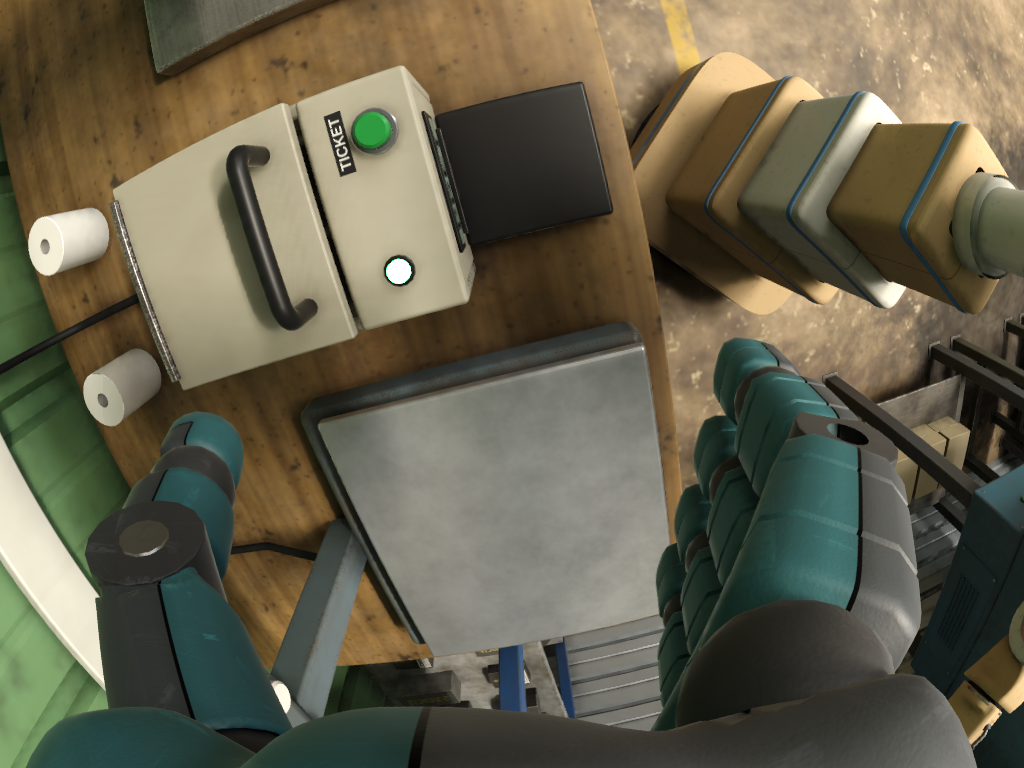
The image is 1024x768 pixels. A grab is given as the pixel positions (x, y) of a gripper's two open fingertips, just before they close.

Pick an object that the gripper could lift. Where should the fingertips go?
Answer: [[60, 204], [71, 277]]

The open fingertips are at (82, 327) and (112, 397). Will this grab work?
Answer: No

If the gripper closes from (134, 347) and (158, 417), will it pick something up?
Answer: No

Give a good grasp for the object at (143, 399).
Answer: [[101, 356], [138, 419]]

